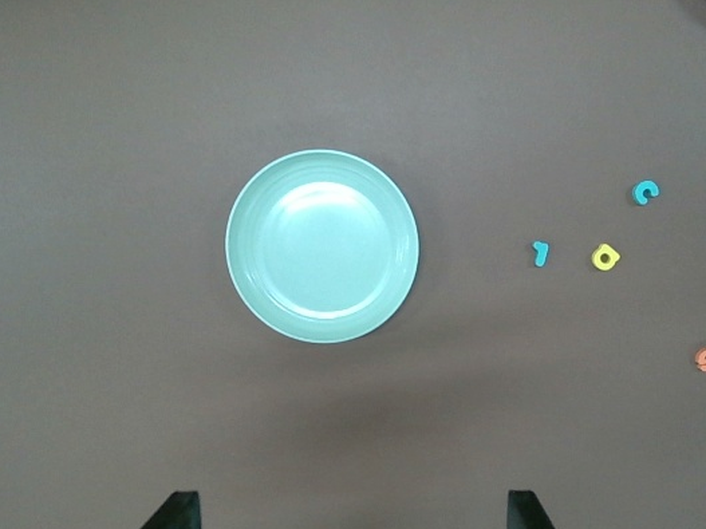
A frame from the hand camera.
- finger alignment to the green plate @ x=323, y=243: left 5.9 centimetres, up 9.4 centimetres
